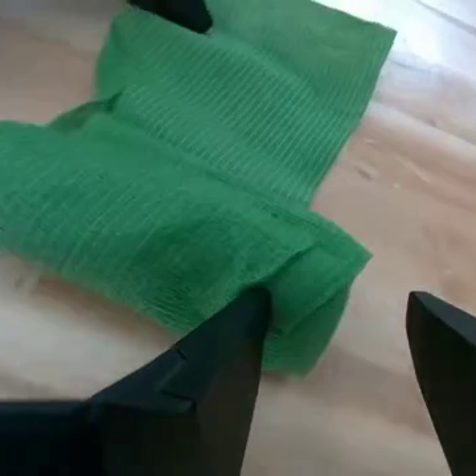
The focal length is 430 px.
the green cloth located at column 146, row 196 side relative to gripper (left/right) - Left.
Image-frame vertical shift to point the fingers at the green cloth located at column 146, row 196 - Up.
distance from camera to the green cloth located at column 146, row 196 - 121 mm.
